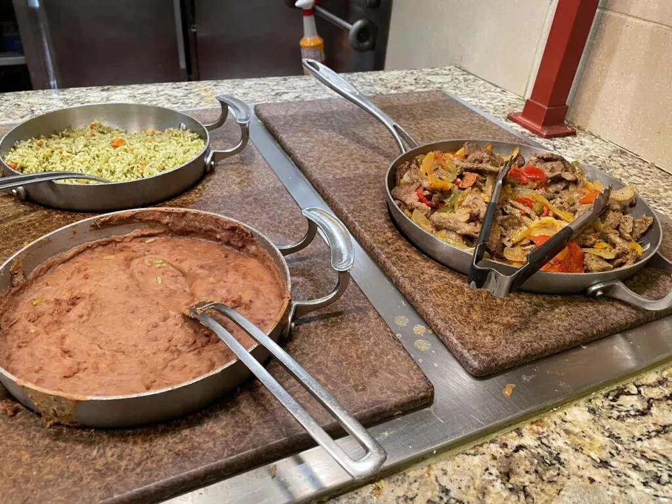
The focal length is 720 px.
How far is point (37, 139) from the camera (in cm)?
97.4
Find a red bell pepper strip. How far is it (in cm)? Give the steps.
Pixel: (563, 257)
Opposite edges: (529, 239), (583, 266)
Size in pixels = √((583 − 529)² + (266 − 239)²) = 60 px
Actual size ≈ 6.8 cm
Depth = focal length × actual size / size in pixels = 720 × 6.8 / 60 = 81.6 cm
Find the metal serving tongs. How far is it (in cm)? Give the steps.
Pixel: (287, 399)
Opposite edges: (201, 301), (378, 469)
Size in pixels = √((378 − 201)² + (469 − 301)²) = 244 px
Actual size ≈ 20.1 cm
Depth = focal length × actual size / size in pixels = 720 × 20.1 / 244 = 59.3 cm
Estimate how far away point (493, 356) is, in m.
0.724
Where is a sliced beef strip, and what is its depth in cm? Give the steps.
Pixel: (453, 224)
Opposite edges: (429, 217), (478, 231)
Size in pixels = √((478 − 429)² + (231 − 217)²) = 51 px
Actual size ≈ 6.0 cm
Depth = focal length × actual size / size in pixels = 720 × 6.0 / 51 = 84.7 cm
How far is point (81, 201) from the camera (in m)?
0.876
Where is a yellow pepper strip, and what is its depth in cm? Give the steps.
Pixel: (533, 226)
Opposite edges: (510, 237), (558, 220)
Size in pixels = √((558 − 510)² + (237 − 220)²) = 51 px
Actual size ≈ 6.0 cm
Depth = focal length × actual size / size in pixels = 720 × 6.0 / 51 = 84.7 cm
